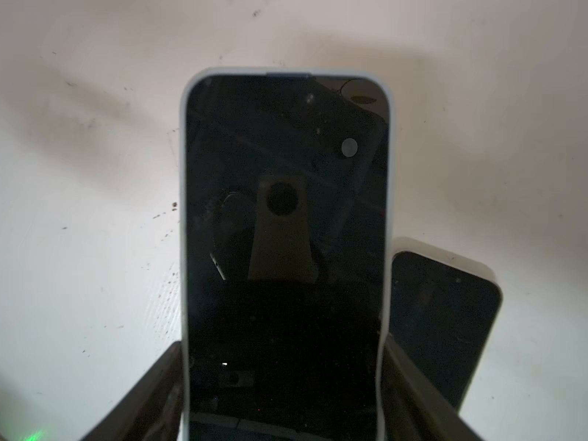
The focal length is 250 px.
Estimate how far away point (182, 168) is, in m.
0.086
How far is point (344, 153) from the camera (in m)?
0.086
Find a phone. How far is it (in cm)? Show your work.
Location: (287, 150)
Edges: (182, 253), (385, 256)
Span in pixels = √((385 − 182)² + (256 − 253)²) = 203 px
True span ≈ 7.1 cm
Distance = focal length × true span / span in pixels = 250 × 7.1 / 203 = 8.7 cm
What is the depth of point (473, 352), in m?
0.163
